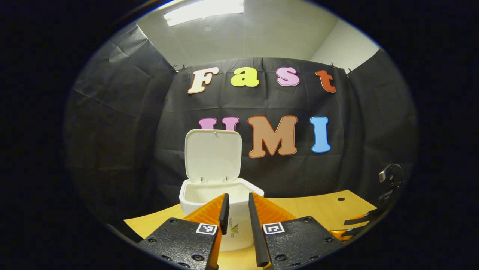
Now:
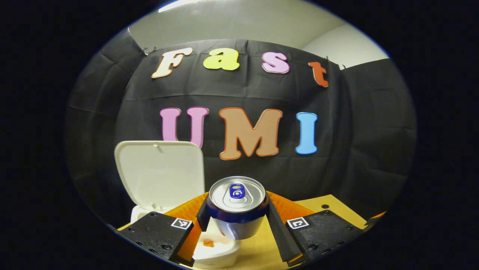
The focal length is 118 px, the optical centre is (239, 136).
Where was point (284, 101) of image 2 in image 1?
[298, 109]
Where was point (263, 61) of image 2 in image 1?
[278, 76]
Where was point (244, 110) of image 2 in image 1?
[267, 117]
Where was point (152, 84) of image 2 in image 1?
[189, 99]
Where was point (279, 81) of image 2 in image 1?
[292, 92]
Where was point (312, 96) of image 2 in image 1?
[322, 102]
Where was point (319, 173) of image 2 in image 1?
[334, 169]
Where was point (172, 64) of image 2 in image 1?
[204, 82]
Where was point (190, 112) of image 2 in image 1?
[224, 121]
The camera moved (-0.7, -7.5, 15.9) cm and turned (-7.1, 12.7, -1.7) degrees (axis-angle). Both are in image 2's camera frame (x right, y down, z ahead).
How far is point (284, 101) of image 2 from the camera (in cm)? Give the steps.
Same point in image 1: (298, 109)
Lens distortion: too large to triangulate
Depth: about 60.6 cm
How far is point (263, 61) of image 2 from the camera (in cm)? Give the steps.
Same point in image 1: (278, 76)
Lens distortion: too large to triangulate
Depth: about 60.1 cm
